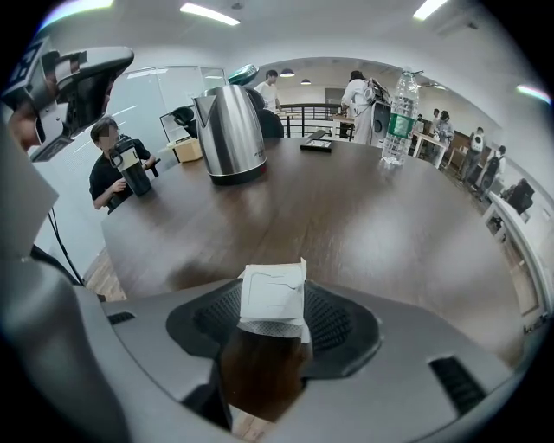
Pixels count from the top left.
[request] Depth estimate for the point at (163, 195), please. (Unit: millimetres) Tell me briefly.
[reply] The point at (163, 195) has a depth from the camera of 303 millimetres.
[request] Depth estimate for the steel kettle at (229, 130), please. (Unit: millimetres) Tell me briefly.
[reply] The steel kettle at (229, 130) has a depth from the camera of 217 millimetres.
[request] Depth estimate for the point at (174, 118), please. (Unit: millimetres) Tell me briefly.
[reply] The point at (174, 118) has a depth from the camera of 823 millimetres.
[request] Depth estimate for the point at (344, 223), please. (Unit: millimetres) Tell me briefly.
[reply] The point at (344, 223) has a depth from the camera of 176 millimetres.
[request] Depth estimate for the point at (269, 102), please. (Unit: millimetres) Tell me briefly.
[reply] The point at (269, 102) has a depth from the camera of 1949 millimetres.
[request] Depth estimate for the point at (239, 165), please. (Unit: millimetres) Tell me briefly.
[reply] The point at (239, 165) has a depth from the camera of 260 millimetres.
